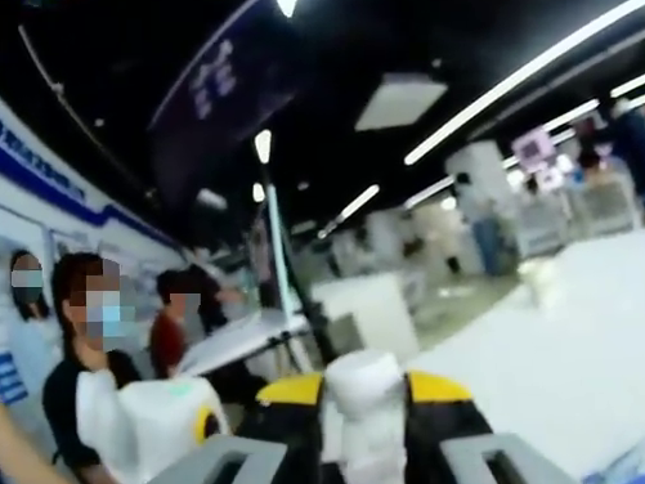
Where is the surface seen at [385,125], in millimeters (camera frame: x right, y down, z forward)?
(795, -1558, 3326)

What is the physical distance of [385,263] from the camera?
4807 mm

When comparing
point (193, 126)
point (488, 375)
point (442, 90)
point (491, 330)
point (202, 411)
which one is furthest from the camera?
point (442, 90)

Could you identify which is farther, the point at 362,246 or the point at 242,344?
the point at 362,246

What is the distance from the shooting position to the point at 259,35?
44.0 centimetres

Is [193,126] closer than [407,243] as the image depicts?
Yes

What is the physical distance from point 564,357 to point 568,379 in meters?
0.051

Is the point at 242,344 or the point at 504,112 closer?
the point at 242,344

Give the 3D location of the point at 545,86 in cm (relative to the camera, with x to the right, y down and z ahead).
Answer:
(372.1, -283.2, 298.1)

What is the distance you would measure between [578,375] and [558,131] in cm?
563.7

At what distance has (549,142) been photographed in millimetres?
2079

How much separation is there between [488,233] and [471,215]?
1.029 feet

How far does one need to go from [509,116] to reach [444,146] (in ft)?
5.010

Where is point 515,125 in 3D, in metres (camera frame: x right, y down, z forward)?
(3.713, -2.404, 4.058)

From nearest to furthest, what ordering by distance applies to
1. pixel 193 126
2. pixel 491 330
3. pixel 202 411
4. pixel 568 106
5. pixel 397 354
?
pixel 202 411
pixel 491 330
pixel 193 126
pixel 397 354
pixel 568 106

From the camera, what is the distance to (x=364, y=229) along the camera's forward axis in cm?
495.8

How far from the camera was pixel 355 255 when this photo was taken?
4.914 m

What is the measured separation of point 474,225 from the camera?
9.933 feet

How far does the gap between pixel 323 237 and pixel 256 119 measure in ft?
14.664

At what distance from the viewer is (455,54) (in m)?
2.316

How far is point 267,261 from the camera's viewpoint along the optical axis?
54.7 centimetres

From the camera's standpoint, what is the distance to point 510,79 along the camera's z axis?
258.8cm

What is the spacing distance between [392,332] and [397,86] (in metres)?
2.438
